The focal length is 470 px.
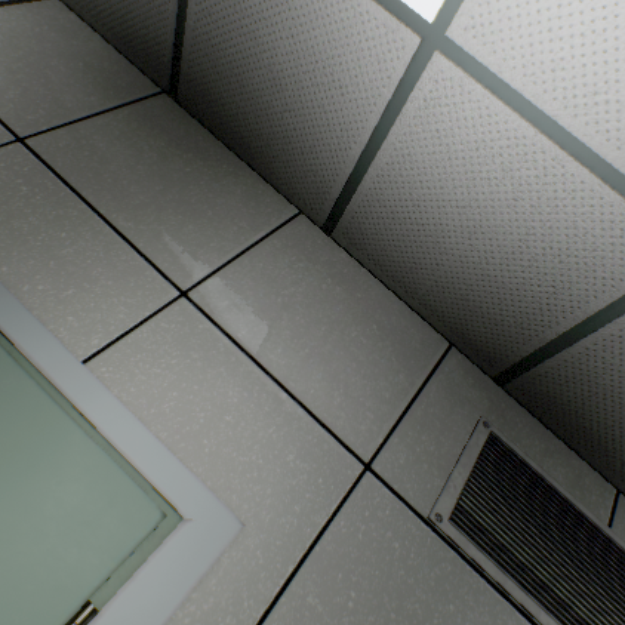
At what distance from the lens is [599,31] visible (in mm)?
1087

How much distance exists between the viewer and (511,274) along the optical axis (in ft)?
5.48

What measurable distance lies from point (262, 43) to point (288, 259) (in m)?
0.85

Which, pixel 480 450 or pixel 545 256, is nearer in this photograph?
pixel 545 256

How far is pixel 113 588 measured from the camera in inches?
53.0

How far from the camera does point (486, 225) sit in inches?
63.6

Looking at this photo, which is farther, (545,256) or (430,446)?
(430,446)

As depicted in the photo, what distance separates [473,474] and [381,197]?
112 cm

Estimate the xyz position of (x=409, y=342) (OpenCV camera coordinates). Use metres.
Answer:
(0.42, 0.12, 2.03)

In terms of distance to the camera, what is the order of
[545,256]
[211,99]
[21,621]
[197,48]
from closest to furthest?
[21,621] → [545,256] → [197,48] → [211,99]

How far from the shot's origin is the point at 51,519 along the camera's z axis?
4.48 feet

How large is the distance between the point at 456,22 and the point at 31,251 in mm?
1581

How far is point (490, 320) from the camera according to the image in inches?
73.1

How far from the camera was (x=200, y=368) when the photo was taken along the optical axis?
170 centimetres

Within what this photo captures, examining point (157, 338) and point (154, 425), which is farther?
point (157, 338)

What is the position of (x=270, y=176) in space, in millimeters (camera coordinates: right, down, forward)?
(-189, -633, 2161)

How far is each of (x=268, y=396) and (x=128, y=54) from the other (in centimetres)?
181

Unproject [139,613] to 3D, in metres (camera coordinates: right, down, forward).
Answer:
(-0.43, 0.76, 1.32)

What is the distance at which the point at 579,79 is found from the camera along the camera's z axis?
1.17 meters

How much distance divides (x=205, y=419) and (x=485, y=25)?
58.0 inches

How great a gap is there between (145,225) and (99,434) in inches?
31.9

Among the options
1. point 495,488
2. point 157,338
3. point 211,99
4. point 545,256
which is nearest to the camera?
point 545,256

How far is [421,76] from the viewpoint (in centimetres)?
144
